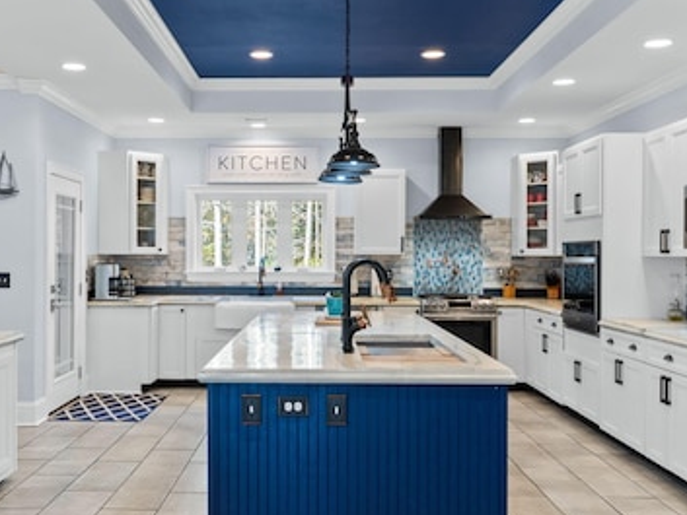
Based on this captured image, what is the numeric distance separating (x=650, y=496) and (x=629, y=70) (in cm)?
284

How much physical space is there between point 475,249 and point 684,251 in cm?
289

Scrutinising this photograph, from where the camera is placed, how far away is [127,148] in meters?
7.44

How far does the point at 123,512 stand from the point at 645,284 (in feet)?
12.5

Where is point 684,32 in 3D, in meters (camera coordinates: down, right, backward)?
(-1.29, 1.94, -4.29)

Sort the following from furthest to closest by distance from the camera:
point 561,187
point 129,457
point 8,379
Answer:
point 561,187, point 129,457, point 8,379

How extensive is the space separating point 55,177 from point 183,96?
1.26 metres

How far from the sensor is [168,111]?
250 inches

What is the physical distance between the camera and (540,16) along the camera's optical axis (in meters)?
4.74

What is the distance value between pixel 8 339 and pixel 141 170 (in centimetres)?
344

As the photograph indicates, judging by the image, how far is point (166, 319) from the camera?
22.6 ft

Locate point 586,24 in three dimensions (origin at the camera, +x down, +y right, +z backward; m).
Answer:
(-1.39, 1.43, -4.40)

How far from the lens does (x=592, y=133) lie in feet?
22.8

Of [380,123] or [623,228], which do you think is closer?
[623,228]

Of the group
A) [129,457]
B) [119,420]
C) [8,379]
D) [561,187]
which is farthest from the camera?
[561,187]

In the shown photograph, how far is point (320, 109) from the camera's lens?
252 inches

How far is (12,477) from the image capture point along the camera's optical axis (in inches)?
162

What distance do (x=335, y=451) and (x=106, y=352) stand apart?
4.31m

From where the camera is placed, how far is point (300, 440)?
283cm

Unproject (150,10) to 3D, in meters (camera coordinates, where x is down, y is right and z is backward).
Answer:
(-1.55, -1.21, -4.44)

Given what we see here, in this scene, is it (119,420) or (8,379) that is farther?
(119,420)

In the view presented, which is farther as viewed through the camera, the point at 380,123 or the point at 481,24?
the point at 380,123

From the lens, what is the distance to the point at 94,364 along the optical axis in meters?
6.52
